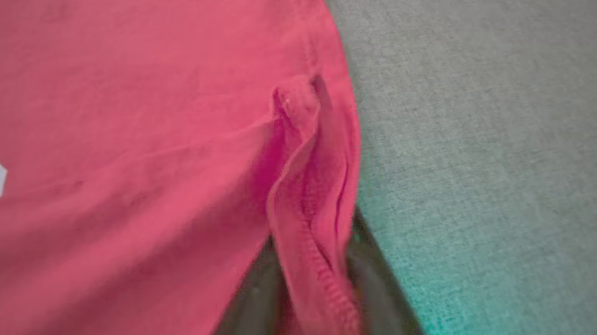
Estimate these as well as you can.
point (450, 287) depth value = 3 inches
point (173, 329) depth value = 3 inches
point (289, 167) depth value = 4 inches
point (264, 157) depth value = 4 inches
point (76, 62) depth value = 5 inches
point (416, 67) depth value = 5 inches
